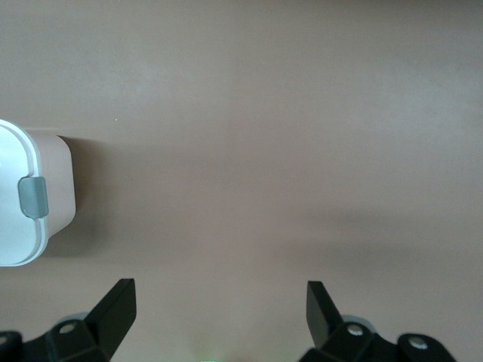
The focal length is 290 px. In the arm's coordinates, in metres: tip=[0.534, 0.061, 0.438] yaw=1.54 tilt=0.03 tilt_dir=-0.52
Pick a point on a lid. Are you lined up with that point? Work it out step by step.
Lid: at (24, 207)
Going straight down, the gripper lands at: (239, 180)
Gap right in the image: about -0.324 m
Gap up in the image: about -0.014 m
Image right, in the arm's axes = (cos(yaw), sin(yaw)) = (cos(1.54), sin(1.54)) = (0.031, 1.000)
Image up, in the arm's axes = (-sin(yaw), cos(yaw)) = (-1.000, 0.031)
Move = gap right * image right + gap up * image up = -0.324 * (0.031, 1.000) + (-0.014) * (-1.000, 0.031) = (0.004, -0.324) m
Target = tip + move = (0.534, 0.061) + (0.004, -0.324) = (0.538, -0.263) m
Distance to move = sqrt(0.004^2 + (-0.324)^2) = 0.324 m
Lined up (within 0.02 m)? 0.324 >= 0.02, so no
